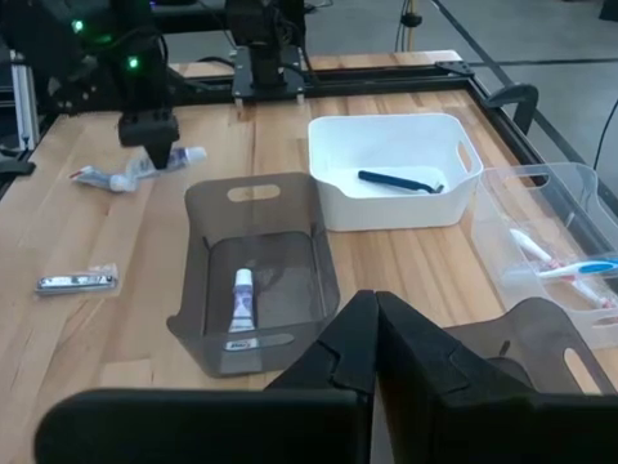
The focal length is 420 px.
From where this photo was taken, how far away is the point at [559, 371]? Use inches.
12.5
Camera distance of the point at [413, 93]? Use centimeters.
75.4
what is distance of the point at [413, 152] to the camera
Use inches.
22.7
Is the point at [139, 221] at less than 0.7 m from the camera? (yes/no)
yes
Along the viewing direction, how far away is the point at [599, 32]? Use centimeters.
327.4
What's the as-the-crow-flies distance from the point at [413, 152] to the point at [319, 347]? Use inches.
21.3
